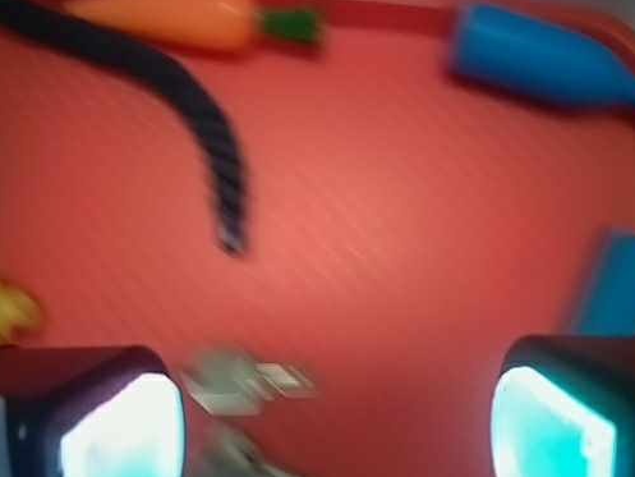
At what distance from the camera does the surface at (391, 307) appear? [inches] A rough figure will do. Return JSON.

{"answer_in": 8}

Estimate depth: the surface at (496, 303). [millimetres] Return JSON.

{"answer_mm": 197}

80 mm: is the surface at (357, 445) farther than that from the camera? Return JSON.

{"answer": true}

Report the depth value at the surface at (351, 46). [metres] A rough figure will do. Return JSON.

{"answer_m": 0.21}

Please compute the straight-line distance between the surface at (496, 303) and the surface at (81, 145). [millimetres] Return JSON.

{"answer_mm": 217}

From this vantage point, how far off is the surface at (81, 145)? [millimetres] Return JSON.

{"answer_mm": 205}

